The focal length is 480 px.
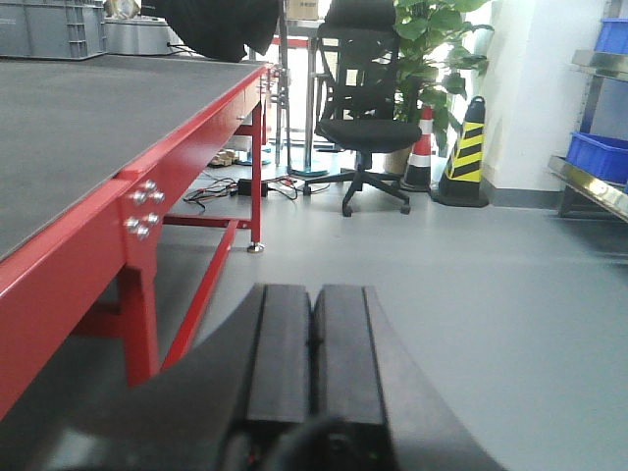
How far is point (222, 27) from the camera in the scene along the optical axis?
7.053 ft

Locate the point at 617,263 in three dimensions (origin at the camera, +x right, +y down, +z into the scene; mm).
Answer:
(1436, 240, 2219)

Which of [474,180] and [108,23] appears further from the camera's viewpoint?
[474,180]

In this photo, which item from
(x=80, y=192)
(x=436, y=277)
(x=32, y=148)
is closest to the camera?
(x=80, y=192)

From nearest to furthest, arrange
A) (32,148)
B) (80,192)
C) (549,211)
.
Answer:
(80,192), (32,148), (549,211)

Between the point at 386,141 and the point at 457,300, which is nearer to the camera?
the point at 457,300

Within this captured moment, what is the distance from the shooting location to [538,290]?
1966 mm

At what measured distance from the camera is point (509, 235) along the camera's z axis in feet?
8.084

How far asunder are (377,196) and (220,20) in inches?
53.65

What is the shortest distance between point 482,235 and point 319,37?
4.730 feet

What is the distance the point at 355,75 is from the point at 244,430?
9.857 feet

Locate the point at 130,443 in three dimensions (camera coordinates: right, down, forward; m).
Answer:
(-0.023, 0.030, 0.064)

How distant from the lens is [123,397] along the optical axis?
75mm

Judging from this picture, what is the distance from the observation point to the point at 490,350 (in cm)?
159.4

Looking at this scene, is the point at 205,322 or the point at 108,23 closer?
the point at 205,322

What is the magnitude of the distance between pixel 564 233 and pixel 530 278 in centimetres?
61.9

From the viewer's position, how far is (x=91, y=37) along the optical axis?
6.622ft

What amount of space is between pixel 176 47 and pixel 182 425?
258.0cm

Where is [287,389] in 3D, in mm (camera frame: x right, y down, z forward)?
(-3, 31, 85)

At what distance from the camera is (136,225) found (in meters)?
0.626

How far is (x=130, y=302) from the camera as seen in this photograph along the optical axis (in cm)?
69.0

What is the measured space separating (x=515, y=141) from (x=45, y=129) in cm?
251.6

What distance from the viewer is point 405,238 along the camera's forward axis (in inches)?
93.76
